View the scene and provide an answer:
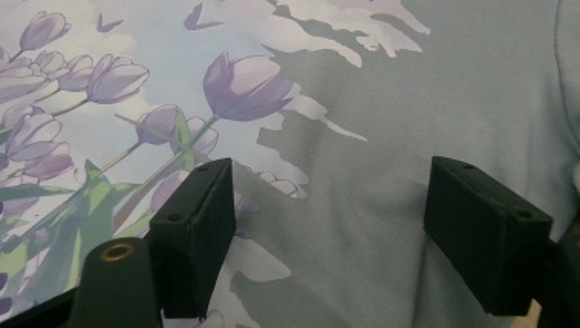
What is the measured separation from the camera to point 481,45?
0.137 metres

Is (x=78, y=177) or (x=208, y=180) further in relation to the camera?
(x=78, y=177)

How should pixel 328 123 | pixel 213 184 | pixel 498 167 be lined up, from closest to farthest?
1. pixel 213 184
2. pixel 498 167
3. pixel 328 123

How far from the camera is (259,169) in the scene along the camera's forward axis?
0.115 meters

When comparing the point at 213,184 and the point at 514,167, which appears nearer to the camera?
the point at 213,184

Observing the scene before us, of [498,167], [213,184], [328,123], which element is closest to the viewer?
[213,184]

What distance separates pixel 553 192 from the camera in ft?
0.329

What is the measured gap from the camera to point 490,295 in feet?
0.215

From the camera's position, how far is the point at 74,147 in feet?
0.395

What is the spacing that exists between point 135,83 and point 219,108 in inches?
1.45

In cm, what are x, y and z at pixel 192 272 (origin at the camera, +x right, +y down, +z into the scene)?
(-1.9, 2.1, 6.4)

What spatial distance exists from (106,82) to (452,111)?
13.4 centimetres

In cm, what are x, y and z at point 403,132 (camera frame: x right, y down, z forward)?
(4.1, -1.1, 11.7)

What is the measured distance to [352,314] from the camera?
3.72 inches

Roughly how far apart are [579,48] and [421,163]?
0.095 meters

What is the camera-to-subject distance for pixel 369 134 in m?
0.118

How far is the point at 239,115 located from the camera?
12.3 cm

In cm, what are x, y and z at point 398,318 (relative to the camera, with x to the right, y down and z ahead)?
(3.1, 4.4, 9.4)

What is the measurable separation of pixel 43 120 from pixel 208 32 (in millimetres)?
71

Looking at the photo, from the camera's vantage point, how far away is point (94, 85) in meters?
0.132

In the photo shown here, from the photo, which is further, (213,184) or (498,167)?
(498,167)

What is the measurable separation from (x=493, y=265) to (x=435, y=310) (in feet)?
0.085

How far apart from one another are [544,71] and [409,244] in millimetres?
95
